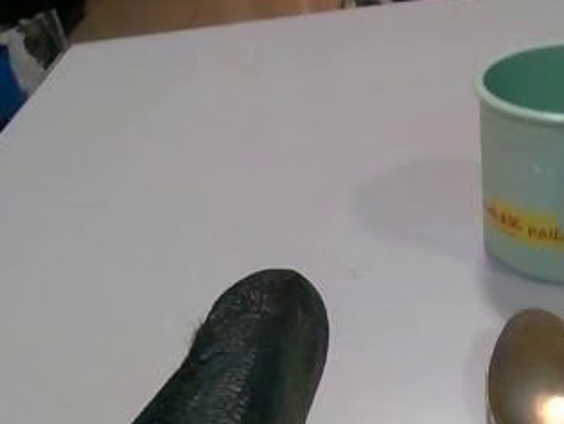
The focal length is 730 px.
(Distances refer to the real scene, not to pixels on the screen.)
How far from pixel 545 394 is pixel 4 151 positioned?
0.401m

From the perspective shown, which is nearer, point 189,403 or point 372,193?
point 189,403

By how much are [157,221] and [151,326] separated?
0.086 metres

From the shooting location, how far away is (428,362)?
27.2 cm

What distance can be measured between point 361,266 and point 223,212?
0.312 feet

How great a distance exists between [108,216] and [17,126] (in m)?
0.170

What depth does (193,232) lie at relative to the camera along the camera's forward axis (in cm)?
38.4

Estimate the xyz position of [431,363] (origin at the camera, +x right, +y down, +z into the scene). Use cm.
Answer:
(5.6, 5.8, 27.1)

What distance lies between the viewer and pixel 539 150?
0.264 meters

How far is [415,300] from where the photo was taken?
305 mm

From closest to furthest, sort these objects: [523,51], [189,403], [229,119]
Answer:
1. [189,403]
2. [523,51]
3. [229,119]

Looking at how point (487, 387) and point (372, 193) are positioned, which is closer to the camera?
point (487, 387)

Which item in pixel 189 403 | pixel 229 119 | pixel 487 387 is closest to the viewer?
pixel 189 403

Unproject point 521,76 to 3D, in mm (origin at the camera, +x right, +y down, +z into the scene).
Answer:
(105, -60, 316)

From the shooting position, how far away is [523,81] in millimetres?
316

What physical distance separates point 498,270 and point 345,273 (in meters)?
0.068

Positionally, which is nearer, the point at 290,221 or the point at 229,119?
the point at 290,221

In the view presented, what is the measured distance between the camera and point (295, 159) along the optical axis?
0.432 m

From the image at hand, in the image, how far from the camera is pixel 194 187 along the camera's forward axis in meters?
0.426

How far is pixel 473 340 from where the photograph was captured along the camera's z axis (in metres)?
0.277

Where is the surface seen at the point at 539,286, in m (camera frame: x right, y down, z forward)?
(0.108, 0.031, 0.297)

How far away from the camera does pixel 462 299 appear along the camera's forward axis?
11.82 inches

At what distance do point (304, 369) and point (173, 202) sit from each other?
1.108ft
